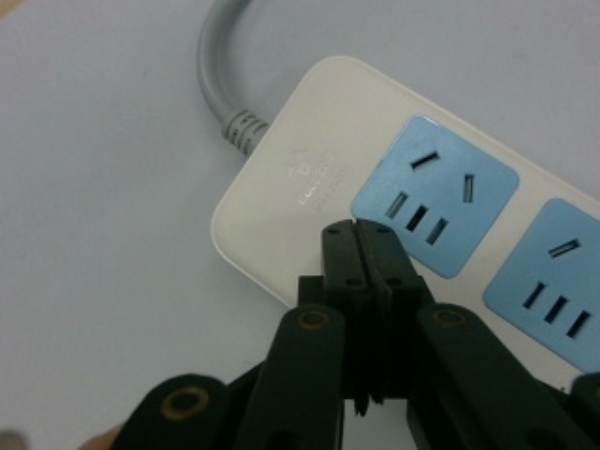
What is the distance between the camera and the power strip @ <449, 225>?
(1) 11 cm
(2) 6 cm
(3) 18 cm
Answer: 1
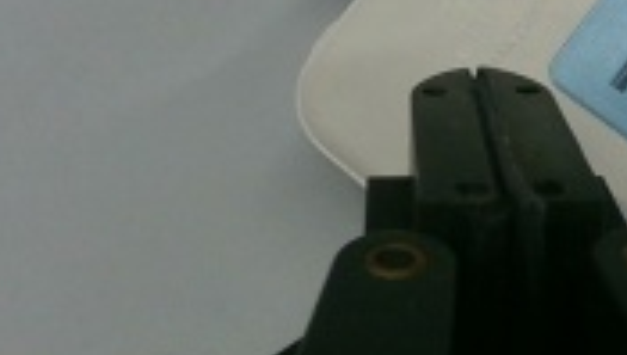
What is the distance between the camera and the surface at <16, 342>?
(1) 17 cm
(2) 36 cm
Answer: 1
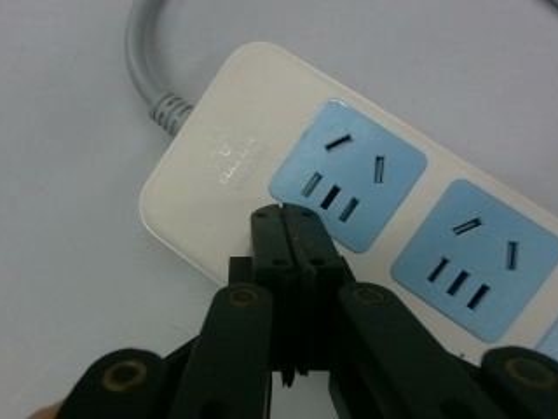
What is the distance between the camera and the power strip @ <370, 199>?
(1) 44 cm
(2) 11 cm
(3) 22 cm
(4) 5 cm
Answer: 2
